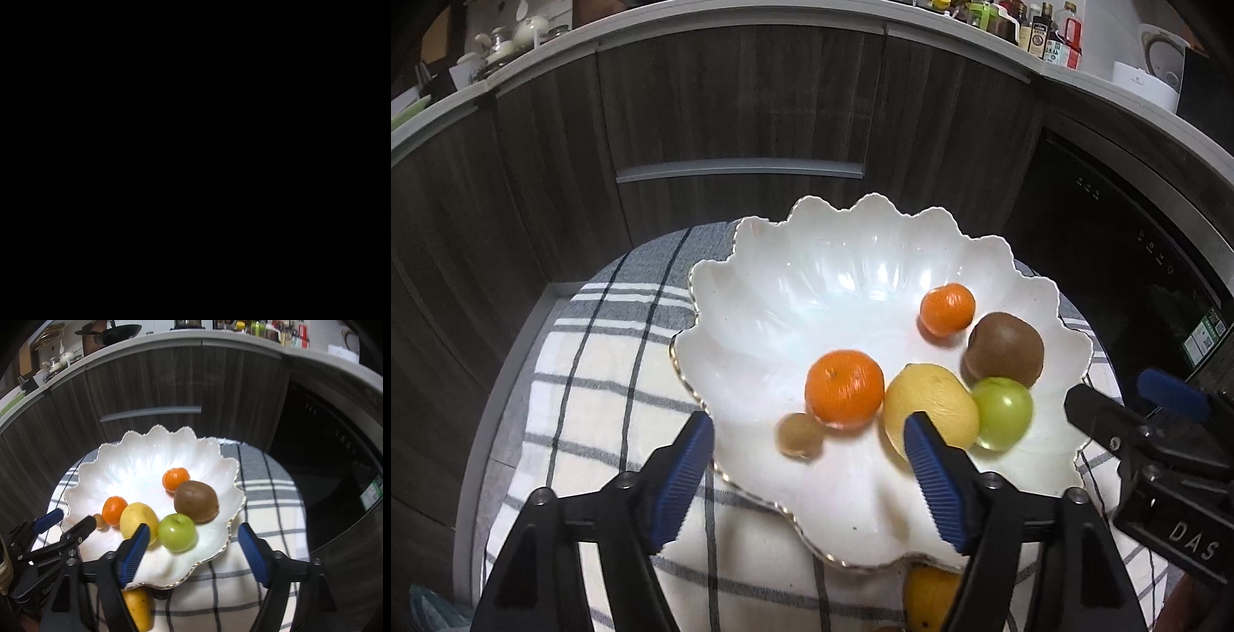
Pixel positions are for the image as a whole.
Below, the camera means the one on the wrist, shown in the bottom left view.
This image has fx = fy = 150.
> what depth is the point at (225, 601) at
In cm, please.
14.7
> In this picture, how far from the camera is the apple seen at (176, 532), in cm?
16.2
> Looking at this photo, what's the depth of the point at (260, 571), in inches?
2.8
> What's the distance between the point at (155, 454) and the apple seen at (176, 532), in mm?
181
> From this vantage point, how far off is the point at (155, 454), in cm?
28.8
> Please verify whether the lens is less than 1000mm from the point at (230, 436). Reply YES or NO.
YES
